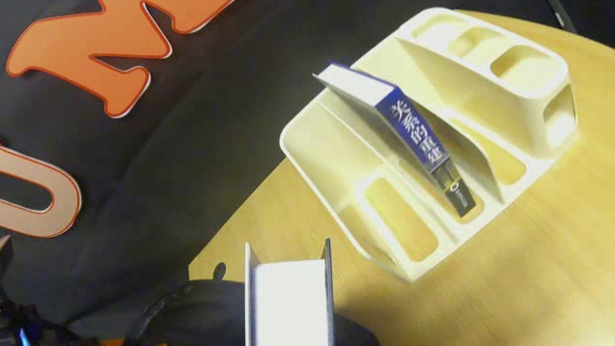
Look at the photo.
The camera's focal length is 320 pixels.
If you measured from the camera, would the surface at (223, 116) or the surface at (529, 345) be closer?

the surface at (529, 345)

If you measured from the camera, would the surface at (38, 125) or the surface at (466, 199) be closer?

the surface at (466, 199)

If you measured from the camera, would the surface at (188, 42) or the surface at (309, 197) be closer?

the surface at (188, 42)

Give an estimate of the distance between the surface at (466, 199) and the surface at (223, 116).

roughly 47.2 cm

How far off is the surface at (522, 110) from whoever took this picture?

roughly 28.1 cm

